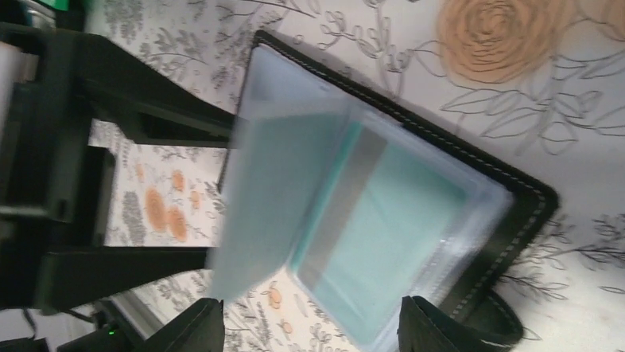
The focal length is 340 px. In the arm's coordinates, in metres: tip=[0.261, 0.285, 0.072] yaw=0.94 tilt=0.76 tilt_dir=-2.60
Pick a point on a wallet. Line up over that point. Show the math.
Wallet: at (373, 205)
Where the gripper would land: (407, 262)
Error right in the image ~ -0.015 m
Error up in the image ~ 0.022 m
Image right, in the arm's axes = (cos(yaw), sin(yaw)) = (cos(0.94), sin(0.94)) = (0.590, 0.808)
Image up, in the arm's axes = (-sin(yaw), cos(yaw)) = (-0.808, 0.590)
Move = error right * image right + error up * image up = -0.015 * (0.590, 0.808) + 0.022 * (-0.808, 0.590) = (-0.027, 0.001) m
Target = tip + move = (0.261, 0.285) + (-0.027, 0.001) = (0.234, 0.286) m
Length of the move = sqrt((-0.027)**2 + 0.001**2) = 0.027 m
Lined up before moving (within 0.02 m)? 0.027 >= 0.02, so no
